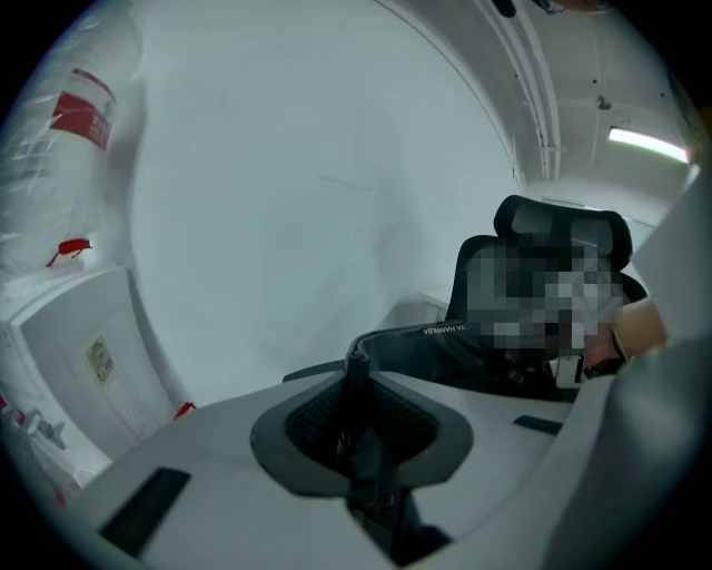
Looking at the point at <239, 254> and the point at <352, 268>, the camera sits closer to the point at <239, 254>.
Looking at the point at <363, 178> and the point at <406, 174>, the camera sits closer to the point at <363, 178>.
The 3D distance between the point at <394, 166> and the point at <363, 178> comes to 15 centimetres.
